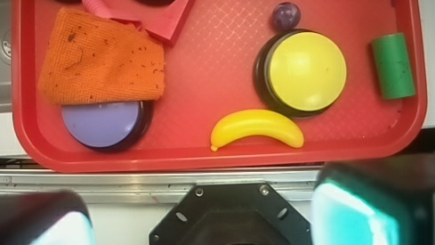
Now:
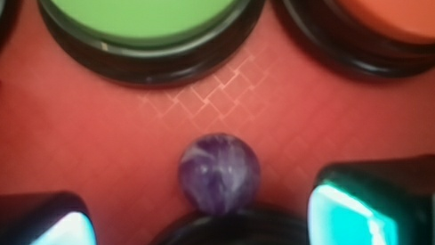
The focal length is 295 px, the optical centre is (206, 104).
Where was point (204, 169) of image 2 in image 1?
[282, 12]
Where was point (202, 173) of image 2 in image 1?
[281, 13]
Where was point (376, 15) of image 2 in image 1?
out of view
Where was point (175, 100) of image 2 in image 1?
out of view
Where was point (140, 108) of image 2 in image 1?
[252, 0]
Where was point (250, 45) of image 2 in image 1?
out of view
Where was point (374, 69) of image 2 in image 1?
out of view
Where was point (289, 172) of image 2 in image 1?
[310, 21]
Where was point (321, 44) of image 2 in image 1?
out of view
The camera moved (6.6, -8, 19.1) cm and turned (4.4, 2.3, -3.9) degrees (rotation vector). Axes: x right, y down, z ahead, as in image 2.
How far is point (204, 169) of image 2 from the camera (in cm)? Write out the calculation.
In image 1: (282, 12)
Lens distortion: small
Corrected for the turn = (282, 12) rotated by (-4.4, -2.3, 3.9) degrees = (273, 42)
Parallax in y = 42 - 169 = -127 px
Pixels from centre = 42 - 104 = -62 px
Depth = (focal length * move down - pixels from centre * move ahead) / parallax = (295 * (-8) - (-62) * 19.1) / (-127) = (-2360 - (-1184.2)) / (-127) = -1175.8 / (-127) = 9.3 cm
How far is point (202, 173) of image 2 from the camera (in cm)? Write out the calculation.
In image 1: (281, 13)
Lens distortion: small
Corrected for the turn = (281, 13) rotated by (-4.4, -2.3, 3.9) degrees = (272, 43)
Parallax in y = 43 - 173 = -130 px
Pixels from centre = 43 - 104 = -61 px
Depth = (focal length * move down - pixels from centre * move ahead) / parallax = (295 * (-8) - (-61) * 19.1) / (-130) = (-2360 - (-1165.1)) / (-130) = -1194.9 / (-130) = 9.2 cm
